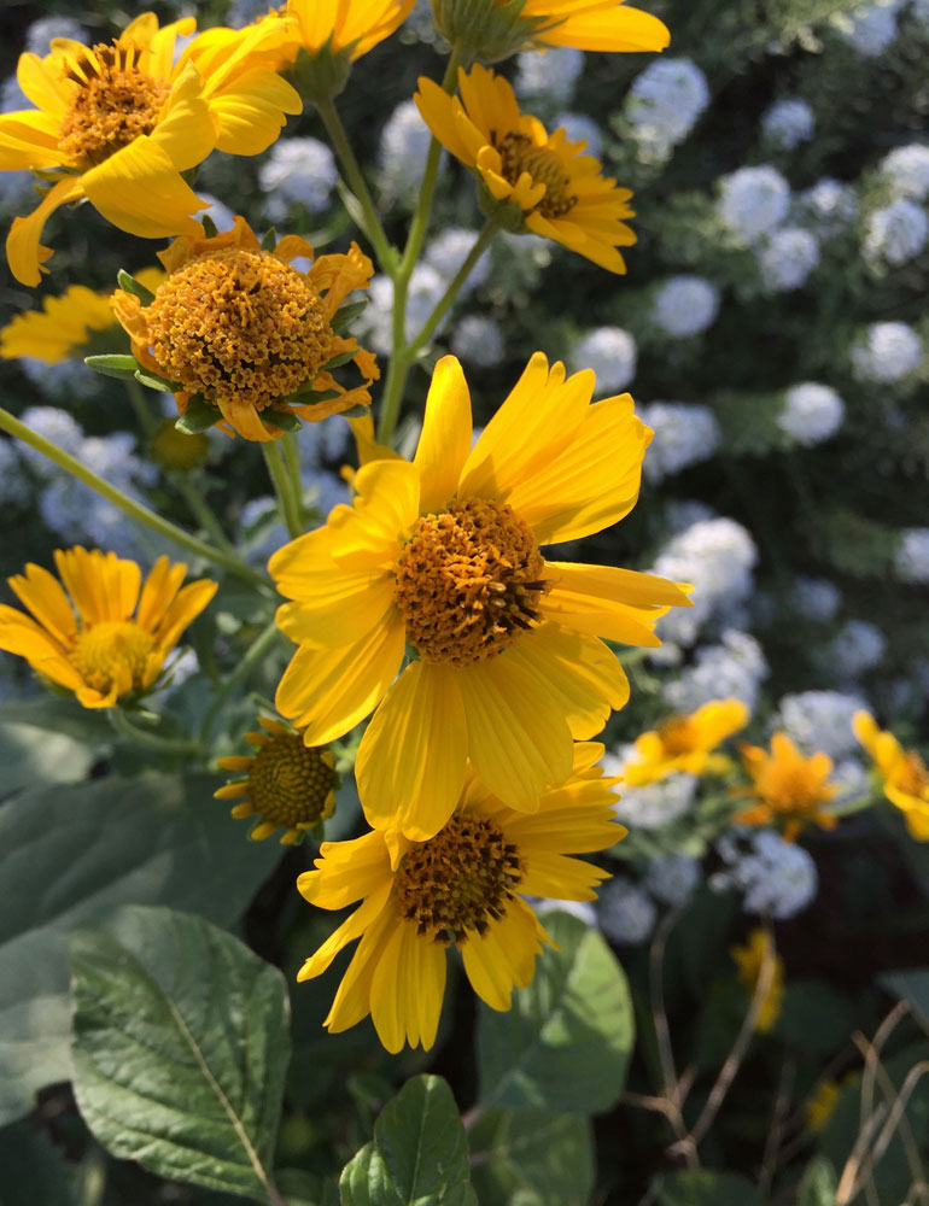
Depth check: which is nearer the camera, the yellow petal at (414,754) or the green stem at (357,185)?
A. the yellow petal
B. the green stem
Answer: A
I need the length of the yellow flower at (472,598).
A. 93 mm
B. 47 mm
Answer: B
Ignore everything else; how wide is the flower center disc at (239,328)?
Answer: 17 mm
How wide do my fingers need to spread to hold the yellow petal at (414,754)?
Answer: 10 mm
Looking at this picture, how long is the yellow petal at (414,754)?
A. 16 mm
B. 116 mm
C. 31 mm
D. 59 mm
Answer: A
